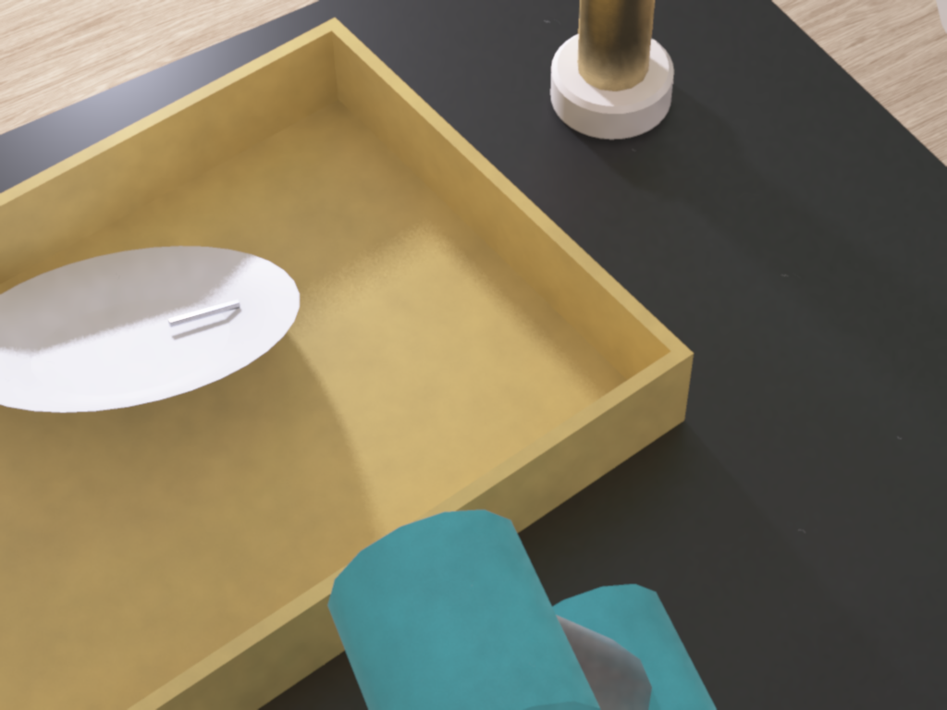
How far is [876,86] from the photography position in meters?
2.44

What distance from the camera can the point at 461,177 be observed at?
1335 millimetres

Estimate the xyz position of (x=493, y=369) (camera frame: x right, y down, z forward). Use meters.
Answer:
(0.014, 0.010, 1.290)

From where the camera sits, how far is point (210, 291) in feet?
4.31

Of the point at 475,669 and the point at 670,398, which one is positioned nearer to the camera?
the point at 475,669

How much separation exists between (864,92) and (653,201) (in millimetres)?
202

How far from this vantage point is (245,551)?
1.21 metres

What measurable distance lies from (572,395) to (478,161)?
178 millimetres

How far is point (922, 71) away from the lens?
2452 millimetres

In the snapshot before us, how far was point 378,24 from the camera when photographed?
4.926ft

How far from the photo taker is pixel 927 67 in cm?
245.7

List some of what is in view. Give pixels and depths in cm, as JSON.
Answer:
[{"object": "plate", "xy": [126, 332], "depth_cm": 128.2}]

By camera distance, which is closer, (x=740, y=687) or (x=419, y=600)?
(x=419, y=600)

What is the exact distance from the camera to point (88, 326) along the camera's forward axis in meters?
1.29

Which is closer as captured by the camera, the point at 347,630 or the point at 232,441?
the point at 347,630

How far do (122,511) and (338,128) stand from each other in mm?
366

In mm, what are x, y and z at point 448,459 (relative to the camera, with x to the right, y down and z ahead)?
(-17, 70, 1245)

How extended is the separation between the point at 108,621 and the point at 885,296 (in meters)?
0.58
